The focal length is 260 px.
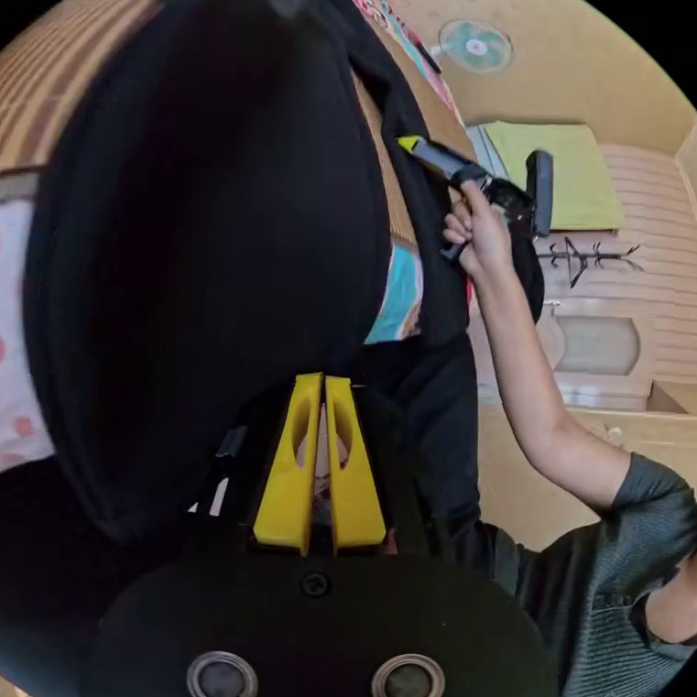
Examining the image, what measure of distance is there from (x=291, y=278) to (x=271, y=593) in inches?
4.72

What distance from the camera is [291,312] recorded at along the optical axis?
4.85 inches

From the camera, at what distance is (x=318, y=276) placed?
0.132 meters

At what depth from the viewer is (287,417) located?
0.092 metres

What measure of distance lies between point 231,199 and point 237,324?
0.183ft

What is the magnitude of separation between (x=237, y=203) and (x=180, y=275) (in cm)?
4.0

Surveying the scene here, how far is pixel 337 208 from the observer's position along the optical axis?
5.35 inches

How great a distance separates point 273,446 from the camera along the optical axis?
0.079 meters

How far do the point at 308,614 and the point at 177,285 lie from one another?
0.360ft

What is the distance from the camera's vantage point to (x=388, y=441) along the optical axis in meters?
0.086

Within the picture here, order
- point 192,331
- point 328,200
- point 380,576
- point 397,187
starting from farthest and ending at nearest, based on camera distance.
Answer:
1. point 397,187
2. point 328,200
3. point 192,331
4. point 380,576

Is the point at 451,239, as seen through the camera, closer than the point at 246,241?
No

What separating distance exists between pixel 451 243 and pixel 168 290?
9.87 inches

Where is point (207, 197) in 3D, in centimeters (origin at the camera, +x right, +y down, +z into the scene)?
(-5.6, -6.4, 8.8)

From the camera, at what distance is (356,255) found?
0.149 m

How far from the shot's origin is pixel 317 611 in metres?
0.034

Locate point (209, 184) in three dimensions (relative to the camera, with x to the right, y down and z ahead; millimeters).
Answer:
(-56, -71, 87)

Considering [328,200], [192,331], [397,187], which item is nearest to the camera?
[192,331]

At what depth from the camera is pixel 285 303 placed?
0.120 metres

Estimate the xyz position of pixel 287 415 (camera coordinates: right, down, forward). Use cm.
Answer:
(-2.3, 2.5, 9.3)

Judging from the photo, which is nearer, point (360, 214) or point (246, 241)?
point (246, 241)

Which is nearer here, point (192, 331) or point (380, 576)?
point (380, 576)
